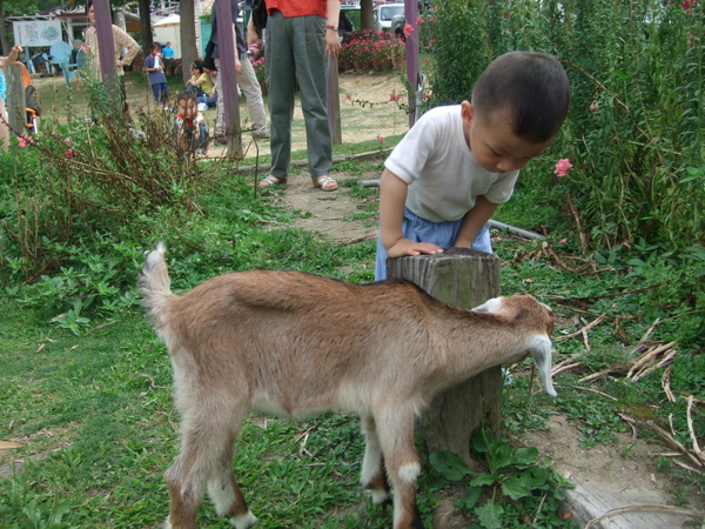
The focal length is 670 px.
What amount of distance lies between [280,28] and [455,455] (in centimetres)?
528

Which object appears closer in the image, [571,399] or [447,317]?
[447,317]

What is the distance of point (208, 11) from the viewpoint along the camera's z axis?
28422 mm

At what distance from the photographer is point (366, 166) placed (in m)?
8.52

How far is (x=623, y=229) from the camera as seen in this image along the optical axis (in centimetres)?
477

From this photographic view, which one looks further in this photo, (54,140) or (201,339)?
(54,140)

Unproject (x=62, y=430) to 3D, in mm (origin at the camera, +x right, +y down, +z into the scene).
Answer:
(-1445, 829, 3346)

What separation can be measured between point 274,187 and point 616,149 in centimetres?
386

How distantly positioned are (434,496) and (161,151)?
424cm

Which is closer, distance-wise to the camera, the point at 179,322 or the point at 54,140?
the point at 179,322

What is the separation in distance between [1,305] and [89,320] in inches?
32.4

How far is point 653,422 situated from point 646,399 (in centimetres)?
20

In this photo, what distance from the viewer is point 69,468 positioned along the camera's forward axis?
2.99 metres

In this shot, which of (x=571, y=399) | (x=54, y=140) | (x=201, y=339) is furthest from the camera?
(x=54, y=140)

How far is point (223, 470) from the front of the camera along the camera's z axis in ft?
8.47

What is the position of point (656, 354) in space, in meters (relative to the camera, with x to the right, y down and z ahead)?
(1.61, 0.48, 3.54)

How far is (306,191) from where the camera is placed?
7473mm

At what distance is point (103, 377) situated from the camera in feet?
12.4

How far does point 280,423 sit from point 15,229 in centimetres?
329

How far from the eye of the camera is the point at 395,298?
2.55m

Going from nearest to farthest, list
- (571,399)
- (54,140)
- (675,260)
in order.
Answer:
(571,399) < (675,260) < (54,140)

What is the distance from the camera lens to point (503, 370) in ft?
10.8

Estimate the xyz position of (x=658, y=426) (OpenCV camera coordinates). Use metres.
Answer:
(1.39, 0.73, 3.04)
